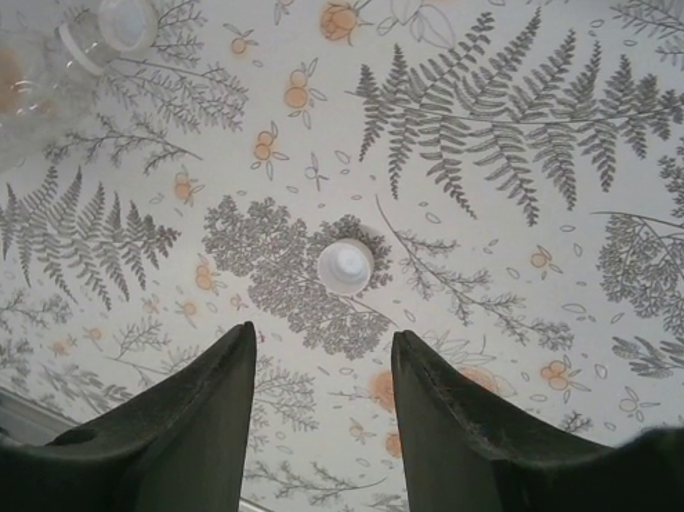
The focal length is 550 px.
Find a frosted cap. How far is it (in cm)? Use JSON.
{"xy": [127, 18], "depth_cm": 30.4}
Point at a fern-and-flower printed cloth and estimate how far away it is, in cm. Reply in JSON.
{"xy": [527, 117], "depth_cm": 26.3}
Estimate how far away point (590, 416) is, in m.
0.299
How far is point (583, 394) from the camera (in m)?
0.297
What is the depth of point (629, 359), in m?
0.284
